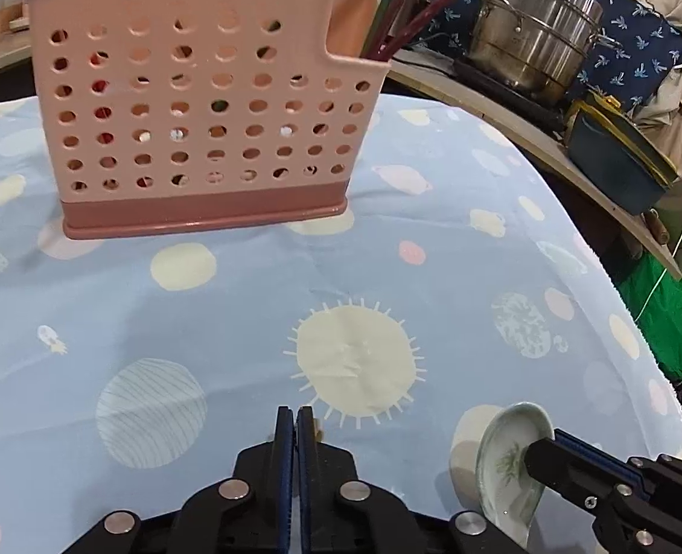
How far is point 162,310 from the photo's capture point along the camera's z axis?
162 millimetres

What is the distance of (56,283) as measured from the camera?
0.498 ft

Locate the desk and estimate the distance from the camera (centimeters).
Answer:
(113,303), 15.6 centimeters

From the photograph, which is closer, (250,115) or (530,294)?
(250,115)

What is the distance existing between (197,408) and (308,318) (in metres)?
0.071

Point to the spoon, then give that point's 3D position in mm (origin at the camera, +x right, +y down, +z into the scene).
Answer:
(512,460), at (77, 75, 134)

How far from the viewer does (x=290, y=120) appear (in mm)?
183

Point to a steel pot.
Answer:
(530, 30)

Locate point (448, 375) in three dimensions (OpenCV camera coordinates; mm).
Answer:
(57, 50, 184)

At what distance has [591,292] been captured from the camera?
11.05 inches

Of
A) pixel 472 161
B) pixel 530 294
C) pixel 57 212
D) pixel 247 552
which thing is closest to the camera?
pixel 247 552

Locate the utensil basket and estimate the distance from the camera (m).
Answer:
(198, 108), 0.156 m

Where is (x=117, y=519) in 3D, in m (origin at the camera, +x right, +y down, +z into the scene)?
(-0.046, 0.050, 0.055)

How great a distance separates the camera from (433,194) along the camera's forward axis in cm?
29.6

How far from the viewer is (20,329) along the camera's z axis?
12.8 cm

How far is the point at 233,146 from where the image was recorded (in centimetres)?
17.9

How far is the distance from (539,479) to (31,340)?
0.236m

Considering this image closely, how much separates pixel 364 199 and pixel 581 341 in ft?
0.632

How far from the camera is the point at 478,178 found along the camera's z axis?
34.2 cm

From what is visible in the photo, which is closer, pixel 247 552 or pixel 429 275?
pixel 247 552

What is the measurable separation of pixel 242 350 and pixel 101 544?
11.6 centimetres
